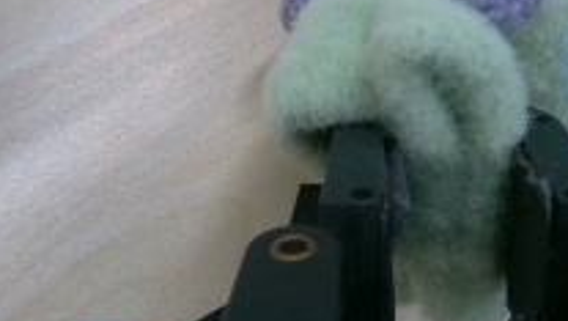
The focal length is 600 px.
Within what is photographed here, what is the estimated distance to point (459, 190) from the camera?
0.086 meters

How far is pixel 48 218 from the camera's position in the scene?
0.113m

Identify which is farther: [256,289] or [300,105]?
[300,105]

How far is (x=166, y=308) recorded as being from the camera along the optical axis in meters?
0.114

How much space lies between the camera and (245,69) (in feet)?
0.447

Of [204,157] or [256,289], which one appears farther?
[204,157]

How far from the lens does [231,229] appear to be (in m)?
0.123

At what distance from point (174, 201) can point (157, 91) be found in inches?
0.92

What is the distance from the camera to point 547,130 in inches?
3.29

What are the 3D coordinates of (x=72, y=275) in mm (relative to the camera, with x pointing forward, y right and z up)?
(111, -35, -19)

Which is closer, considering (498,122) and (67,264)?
(498,122)

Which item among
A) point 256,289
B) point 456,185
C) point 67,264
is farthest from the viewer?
point 67,264

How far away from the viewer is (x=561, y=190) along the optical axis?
0.068 meters

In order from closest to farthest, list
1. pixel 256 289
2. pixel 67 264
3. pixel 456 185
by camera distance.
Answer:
pixel 256 289
pixel 456 185
pixel 67 264

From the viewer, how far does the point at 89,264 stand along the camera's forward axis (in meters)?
0.112

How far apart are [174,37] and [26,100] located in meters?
0.031

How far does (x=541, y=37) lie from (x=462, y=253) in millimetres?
36

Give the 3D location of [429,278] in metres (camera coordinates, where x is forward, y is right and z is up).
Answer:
(0.095, 0.023, -0.019)

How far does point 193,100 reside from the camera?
12.9cm

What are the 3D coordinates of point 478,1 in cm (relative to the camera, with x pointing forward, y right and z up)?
(7.8, 2.7, 2.2)

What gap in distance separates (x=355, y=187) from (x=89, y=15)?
80mm

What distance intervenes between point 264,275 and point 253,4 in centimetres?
9.3
